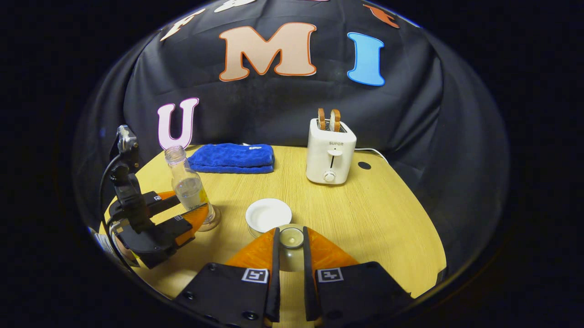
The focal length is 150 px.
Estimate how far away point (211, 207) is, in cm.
28.6
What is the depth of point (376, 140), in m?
0.575
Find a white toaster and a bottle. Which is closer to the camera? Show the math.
White toaster: at (331, 145), depth ≈ 35.3 cm
Bottle: at (187, 183), depth ≈ 20.4 cm
Depths: 20.4 < 35.3
Answer: bottle
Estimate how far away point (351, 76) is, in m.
0.427
